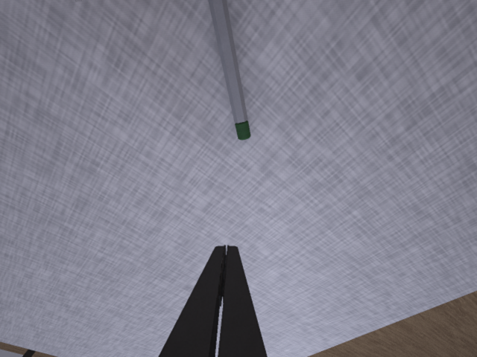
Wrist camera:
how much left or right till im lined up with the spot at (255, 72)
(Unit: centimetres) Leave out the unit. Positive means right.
1.8
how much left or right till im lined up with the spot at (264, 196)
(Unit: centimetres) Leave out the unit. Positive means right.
3.0
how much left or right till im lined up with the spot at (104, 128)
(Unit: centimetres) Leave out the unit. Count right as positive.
-9.5
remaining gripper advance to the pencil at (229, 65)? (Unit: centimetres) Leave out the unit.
4.1
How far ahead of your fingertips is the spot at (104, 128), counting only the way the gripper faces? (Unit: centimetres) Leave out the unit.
5.1
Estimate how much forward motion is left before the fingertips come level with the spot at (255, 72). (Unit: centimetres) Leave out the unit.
5.0
